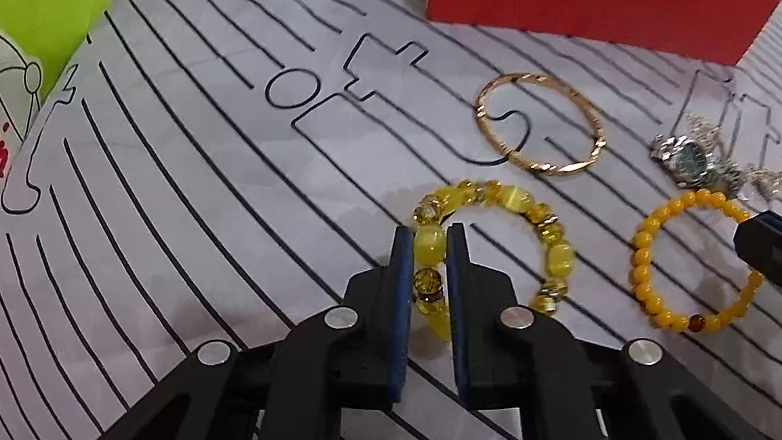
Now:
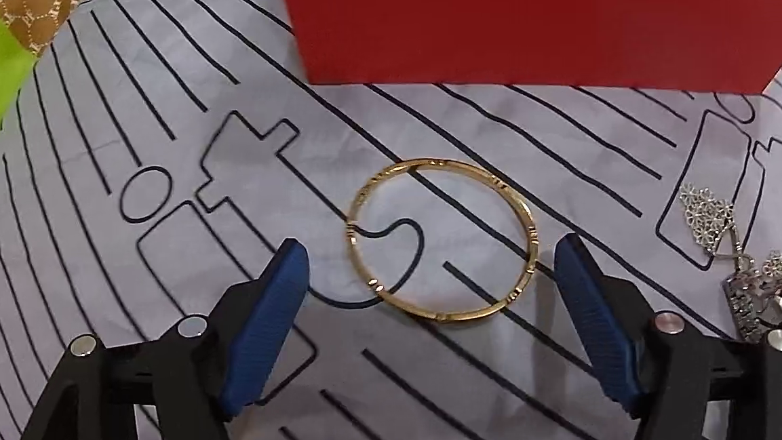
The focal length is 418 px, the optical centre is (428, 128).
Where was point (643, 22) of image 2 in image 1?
[661, 0]
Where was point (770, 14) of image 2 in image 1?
[739, 5]
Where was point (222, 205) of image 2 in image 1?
[371, 96]
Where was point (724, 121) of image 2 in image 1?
[710, 78]
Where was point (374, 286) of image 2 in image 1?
[503, 147]
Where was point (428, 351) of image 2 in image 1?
[543, 193]
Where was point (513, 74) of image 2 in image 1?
[570, 29]
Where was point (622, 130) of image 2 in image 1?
[644, 73]
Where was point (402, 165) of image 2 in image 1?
[508, 77]
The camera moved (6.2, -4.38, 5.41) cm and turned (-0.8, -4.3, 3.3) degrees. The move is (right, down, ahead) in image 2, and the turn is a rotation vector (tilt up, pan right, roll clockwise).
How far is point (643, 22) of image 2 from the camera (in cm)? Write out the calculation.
In image 1: (661, 0)
Lens distortion: too large to triangulate
Estimated depth ≈ 13.5 cm
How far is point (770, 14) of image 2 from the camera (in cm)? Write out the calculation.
In image 1: (739, 5)
Lens distortion: too large to triangulate
Estimated depth ≈ 12.4 cm
